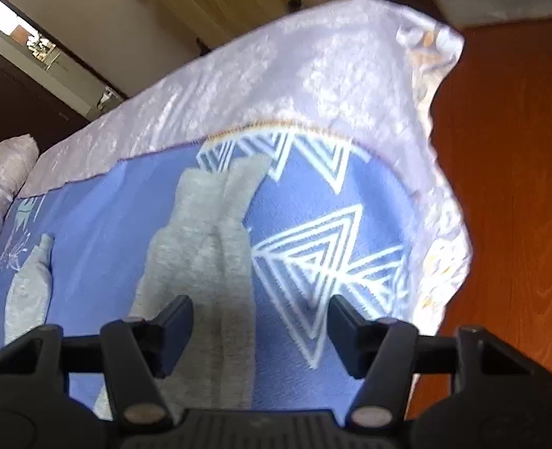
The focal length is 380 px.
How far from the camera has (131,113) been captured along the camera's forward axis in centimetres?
47.4

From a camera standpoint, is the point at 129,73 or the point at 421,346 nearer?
the point at 421,346

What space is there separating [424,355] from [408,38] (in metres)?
0.330

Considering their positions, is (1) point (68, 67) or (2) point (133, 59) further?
(1) point (68, 67)

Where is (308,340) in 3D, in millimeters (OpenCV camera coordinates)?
(16, 55, 177)

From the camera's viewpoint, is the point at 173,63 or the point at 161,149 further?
the point at 173,63

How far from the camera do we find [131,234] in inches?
13.38

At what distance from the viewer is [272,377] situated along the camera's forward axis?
0.573 feet

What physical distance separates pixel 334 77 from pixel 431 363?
0.215m

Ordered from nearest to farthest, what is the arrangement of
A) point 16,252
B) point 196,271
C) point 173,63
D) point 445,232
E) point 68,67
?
point 196,271 < point 445,232 < point 16,252 < point 173,63 < point 68,67

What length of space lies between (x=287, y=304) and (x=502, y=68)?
32.29 inches

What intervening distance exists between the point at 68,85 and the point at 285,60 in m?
2.875

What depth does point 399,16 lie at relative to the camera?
315 millimetres

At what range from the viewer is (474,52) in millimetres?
772

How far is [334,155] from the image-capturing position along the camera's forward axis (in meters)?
0.220

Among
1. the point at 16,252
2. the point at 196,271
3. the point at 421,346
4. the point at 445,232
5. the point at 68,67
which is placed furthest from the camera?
the point at 68,67

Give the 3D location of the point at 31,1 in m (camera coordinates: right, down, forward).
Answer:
(-1.257, -1.152, 1.447)

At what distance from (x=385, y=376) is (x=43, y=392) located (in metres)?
0.065

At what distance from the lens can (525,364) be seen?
67 millimetres

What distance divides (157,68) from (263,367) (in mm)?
1892

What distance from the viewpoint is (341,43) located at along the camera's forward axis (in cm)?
27.0

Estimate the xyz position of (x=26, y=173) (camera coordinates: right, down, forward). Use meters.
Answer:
(-0.644, -0.128, 0.838)

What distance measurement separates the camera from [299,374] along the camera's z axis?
0.172 meters
